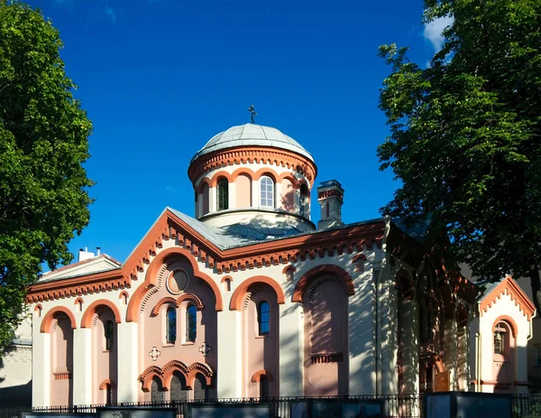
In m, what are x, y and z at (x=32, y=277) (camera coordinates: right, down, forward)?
(-9.05, 2.61, 26.05)

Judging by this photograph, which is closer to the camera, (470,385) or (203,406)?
(203,406)

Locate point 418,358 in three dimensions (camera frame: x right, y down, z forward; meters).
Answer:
(5.22, 5.27, 24.06)

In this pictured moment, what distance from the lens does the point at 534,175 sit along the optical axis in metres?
17.4

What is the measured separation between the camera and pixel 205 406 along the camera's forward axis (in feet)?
47.8

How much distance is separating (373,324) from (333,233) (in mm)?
3259

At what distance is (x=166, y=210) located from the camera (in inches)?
1045

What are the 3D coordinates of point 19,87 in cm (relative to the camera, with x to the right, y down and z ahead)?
(-890, -432, 2423)

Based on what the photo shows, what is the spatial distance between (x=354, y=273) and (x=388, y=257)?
1.18 meters

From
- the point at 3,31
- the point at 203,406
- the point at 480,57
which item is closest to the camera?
the point at 203,406

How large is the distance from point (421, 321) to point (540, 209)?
27.6 feet

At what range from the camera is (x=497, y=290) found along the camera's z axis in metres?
33.2

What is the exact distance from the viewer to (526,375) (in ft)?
109

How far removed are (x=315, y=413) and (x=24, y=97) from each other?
52.2 feet

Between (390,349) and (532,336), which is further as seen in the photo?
(532,336)

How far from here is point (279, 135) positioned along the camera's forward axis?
108 feet

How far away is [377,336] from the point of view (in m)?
21.4

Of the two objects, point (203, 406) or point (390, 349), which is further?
point (390, 349)

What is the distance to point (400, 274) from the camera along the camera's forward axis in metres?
22.8

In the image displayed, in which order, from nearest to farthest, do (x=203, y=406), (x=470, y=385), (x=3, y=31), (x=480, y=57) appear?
(x=203, y=406) → (x=480, y=57) → (x=3, y=31) → (x=470, y=385)

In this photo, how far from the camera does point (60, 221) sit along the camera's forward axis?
2580cm

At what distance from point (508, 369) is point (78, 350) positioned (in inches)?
797

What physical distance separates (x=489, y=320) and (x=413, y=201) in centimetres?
1420
